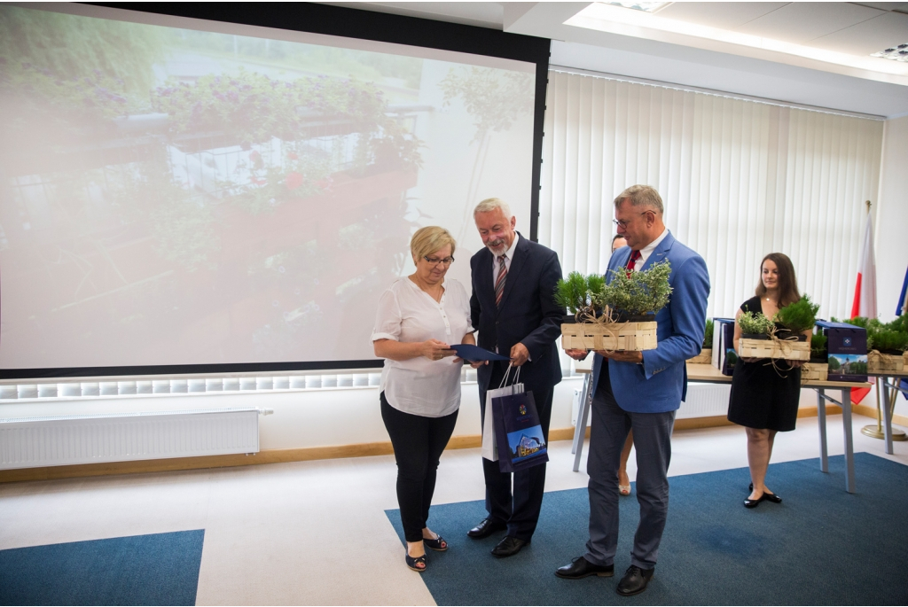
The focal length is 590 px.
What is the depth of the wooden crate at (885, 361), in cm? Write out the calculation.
Opposite edges: (867, 361), (907, 361)
Actual span ≈ 26.3 cm
Span in the image = 907 − 867 = 40 px
Distance from the camera = focal length × actual span / span in the image = 590 × 26.3 / 40 = 387.9 cm
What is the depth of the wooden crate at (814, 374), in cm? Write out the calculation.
Opposite edges: (801, 372), (828, 372)
Actual span ≈ 17.2 cm
Span in the image = 828 − 801 = 27 px
Distance from the camera = focal length × actual span / span in the image = 590 × 17.2 / 27 = 375.9 cm
